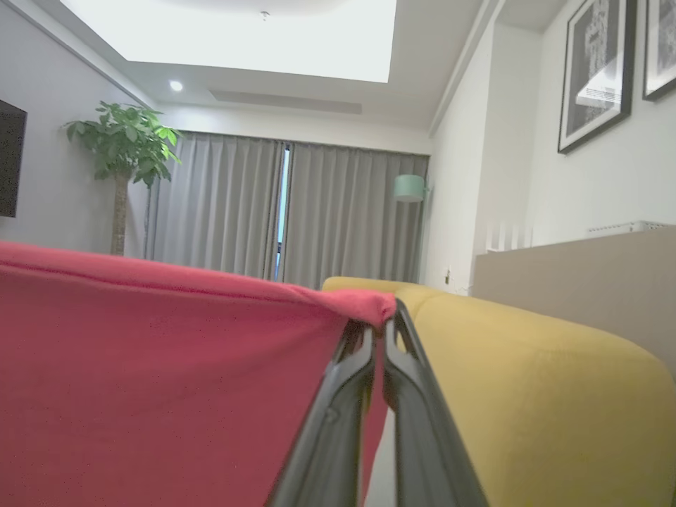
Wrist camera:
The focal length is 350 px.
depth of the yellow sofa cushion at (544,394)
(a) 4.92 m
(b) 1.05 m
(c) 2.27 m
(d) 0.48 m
(d) 0.48 m
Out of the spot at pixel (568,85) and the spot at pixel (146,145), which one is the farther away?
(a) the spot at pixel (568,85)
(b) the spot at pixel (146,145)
(b) the spot at pixel (146,145)
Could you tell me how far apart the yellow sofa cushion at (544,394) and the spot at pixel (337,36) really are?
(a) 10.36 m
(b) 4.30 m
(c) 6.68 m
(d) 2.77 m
(d) 2.77 m
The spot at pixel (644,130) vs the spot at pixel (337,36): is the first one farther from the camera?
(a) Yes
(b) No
(b) No
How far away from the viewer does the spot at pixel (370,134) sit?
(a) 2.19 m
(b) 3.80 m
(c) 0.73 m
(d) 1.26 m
(b) 3.80 m
